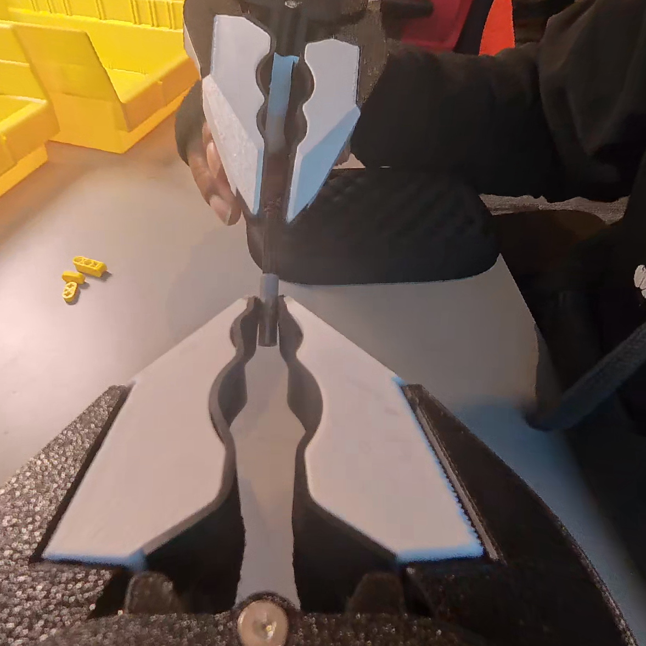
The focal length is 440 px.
### Does the thin dark rod at column 269, row 276 or the shiny metal screw at column 260, row 625 sit farther from the camera?
1. the shiny metal screw
2. the thin dark rod
2. the thin dark rod

### Could you estimate how far the spot at pixel column 303, row 319 is from the camera?
1. 12 centimeters
2. 9 centimeters
1. 12 centimeters

### 30 centimeters: is the spot at pixel column 21, row 448 farther than that from the camera?
1. Yes
2. No
2. No

### Please report the distance between the lens and the spot at pixel column 327, row 300.
1. 55 centimeters
2. 30 centimeters
2. 30 centimeters

